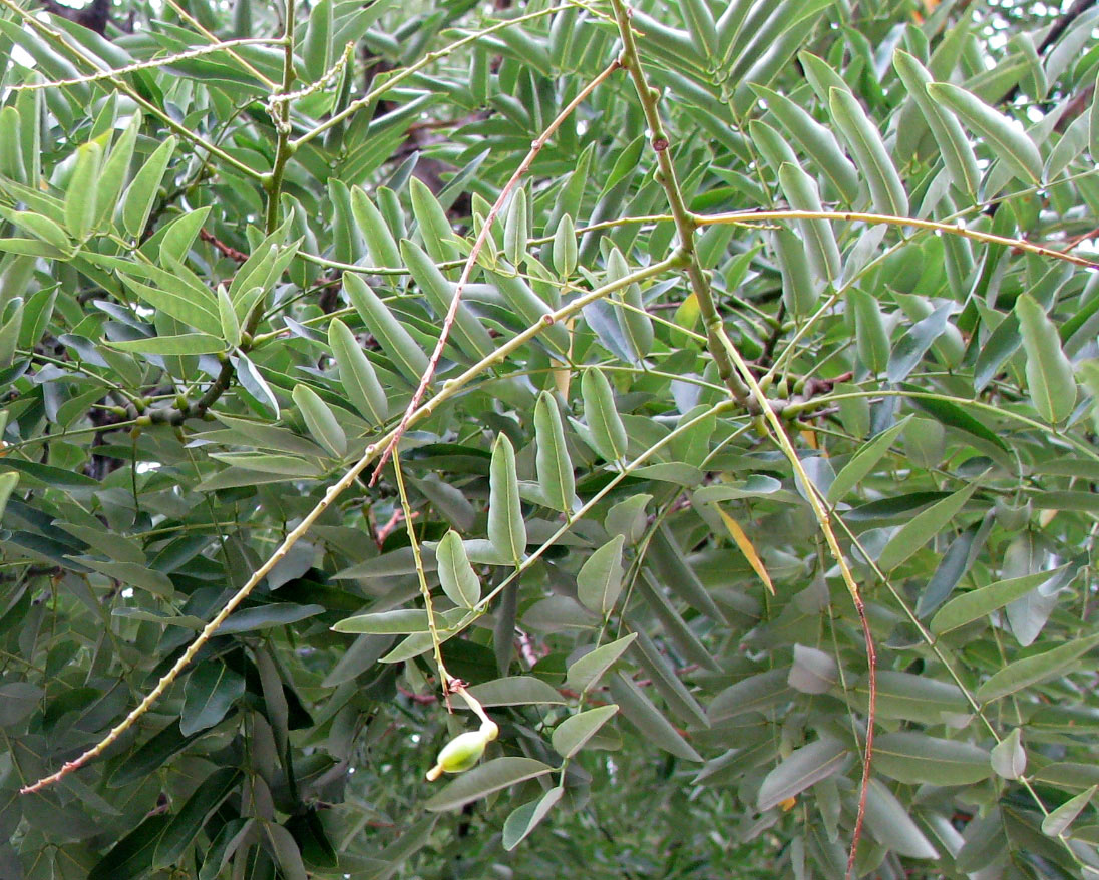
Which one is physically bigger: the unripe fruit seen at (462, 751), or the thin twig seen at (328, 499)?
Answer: That would be the thin twig.
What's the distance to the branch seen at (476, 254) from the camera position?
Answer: It's roughly 39.7 cm from the lens.
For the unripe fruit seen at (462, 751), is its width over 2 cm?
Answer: No
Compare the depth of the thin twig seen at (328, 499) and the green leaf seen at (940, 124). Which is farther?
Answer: Looks like the green leaf.
